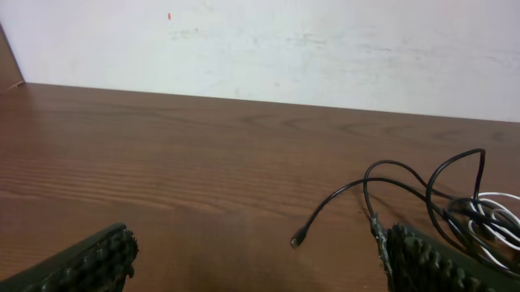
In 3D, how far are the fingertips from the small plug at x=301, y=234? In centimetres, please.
approx. 22.0 cm
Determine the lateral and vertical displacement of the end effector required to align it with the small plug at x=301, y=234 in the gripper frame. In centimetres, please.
4.5 cm to the right, then 15.0 cm down
